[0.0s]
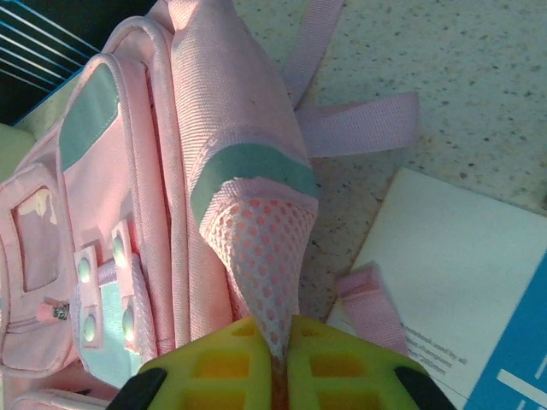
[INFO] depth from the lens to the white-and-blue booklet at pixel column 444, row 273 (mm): 168
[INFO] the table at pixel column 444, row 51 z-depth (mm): 184
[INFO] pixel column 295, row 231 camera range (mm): 85
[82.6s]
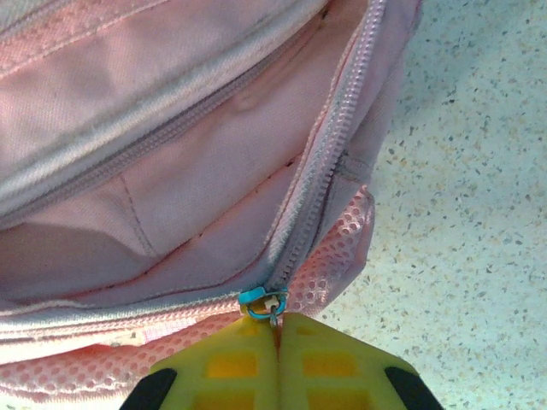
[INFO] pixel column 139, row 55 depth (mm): 134
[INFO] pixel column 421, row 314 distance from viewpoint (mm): 170
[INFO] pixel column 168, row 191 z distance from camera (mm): 148
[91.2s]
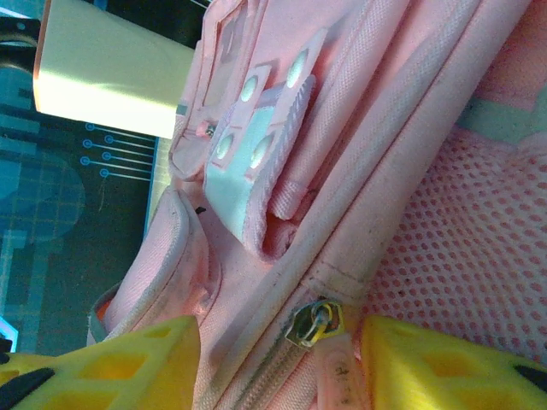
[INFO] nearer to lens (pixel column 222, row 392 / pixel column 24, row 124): pixel column 222, row 392
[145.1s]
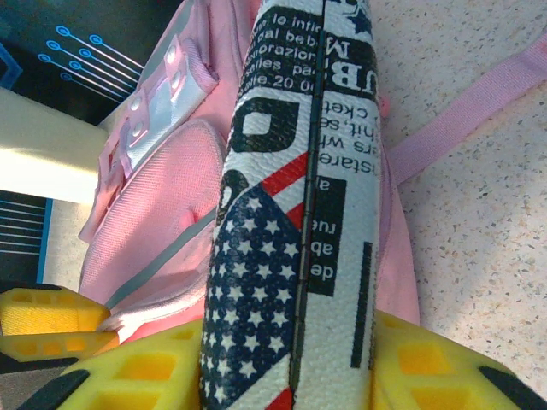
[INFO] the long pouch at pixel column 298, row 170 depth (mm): 66
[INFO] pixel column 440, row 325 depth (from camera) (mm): 214
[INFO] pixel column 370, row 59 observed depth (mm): 74
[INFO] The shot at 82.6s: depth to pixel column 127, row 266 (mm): 147
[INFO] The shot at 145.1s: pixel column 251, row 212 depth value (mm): 64
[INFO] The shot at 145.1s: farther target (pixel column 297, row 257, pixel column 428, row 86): pixel column 428, row 86
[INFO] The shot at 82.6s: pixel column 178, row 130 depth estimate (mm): 147
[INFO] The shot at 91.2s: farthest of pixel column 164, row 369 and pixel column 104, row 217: pixel column 104, row 217
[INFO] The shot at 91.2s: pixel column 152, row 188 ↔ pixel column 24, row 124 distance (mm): 267
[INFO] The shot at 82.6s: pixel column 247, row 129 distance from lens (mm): 150
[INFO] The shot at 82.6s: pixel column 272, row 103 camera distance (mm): 151
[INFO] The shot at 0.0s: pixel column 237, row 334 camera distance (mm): 78
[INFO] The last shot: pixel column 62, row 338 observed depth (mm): 184
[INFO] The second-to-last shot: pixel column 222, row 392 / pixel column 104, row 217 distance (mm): 721
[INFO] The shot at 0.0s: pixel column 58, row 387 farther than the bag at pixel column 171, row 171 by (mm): 125
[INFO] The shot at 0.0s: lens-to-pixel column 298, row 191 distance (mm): 90
